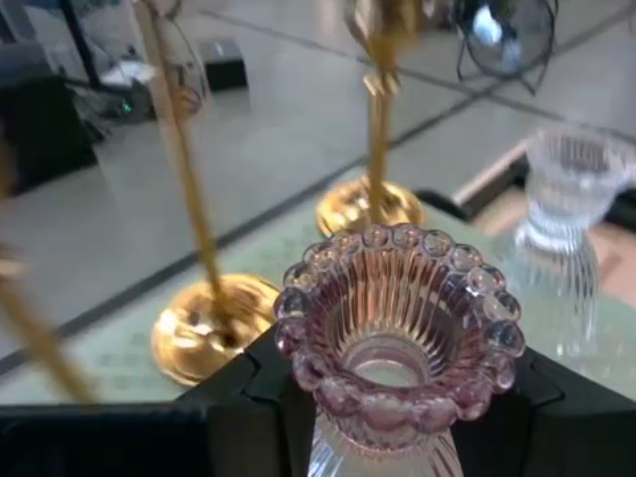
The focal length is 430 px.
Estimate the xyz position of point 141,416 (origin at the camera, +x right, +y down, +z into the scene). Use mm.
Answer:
(-15, 15, 36)

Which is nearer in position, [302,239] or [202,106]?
[302,239]

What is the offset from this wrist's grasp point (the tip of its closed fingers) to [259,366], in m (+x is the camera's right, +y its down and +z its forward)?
(-0.025, 0.001, -0.039)

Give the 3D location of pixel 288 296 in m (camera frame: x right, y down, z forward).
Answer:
(-0.005, 0.010, 0.072)

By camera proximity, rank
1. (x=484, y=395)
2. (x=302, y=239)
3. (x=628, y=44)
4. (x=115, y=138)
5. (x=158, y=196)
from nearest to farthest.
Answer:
(x=484, y=395), (x=302, y=239), (x=158, y=196), (x=115, y=138), (x=628, y=44)

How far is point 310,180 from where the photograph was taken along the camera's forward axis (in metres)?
2.140

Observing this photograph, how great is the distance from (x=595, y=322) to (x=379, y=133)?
0.139 meters

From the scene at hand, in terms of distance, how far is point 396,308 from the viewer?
0.085 metres

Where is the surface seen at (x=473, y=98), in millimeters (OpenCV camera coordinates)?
(1041, -934, 2822)

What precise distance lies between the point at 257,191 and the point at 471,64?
2.208 meters

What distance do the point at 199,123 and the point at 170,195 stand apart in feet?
2.464

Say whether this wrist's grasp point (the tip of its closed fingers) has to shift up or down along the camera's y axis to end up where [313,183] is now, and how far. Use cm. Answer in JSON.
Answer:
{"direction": "up", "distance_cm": 29.1}

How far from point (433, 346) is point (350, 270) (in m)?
0.022

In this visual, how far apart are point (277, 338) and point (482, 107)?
297.6 cm

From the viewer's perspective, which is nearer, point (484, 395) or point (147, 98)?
point (484, 395)

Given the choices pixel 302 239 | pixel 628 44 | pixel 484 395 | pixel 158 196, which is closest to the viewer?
pixel 484 395

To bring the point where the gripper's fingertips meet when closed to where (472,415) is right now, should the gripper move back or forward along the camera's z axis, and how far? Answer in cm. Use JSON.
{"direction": "back", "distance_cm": 4.9}

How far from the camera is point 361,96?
289.4 cm

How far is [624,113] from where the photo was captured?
8.452ft

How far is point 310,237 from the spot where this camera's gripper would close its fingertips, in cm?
15.5

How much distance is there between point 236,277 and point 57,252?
1.902m

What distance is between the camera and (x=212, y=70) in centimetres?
292.6

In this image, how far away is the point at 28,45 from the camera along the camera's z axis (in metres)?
2.126

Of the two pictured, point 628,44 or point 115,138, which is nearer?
point 115,138

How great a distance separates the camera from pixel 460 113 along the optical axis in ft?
8.779

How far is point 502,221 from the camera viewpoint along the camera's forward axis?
1.660ft

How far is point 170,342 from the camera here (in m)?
0.202
